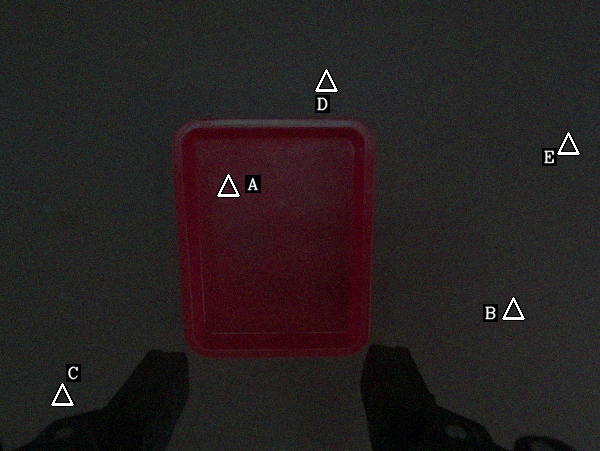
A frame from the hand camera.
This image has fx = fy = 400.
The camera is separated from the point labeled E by 54.6 centimetres.
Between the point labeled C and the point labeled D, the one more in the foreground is the point labeled D.
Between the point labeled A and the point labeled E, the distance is 47.5 centimetres.
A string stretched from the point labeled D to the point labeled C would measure 61.7 centimetres.
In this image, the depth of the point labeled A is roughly 55.7 centimetres.
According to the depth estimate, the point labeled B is 59.2 centimetres from the camera.
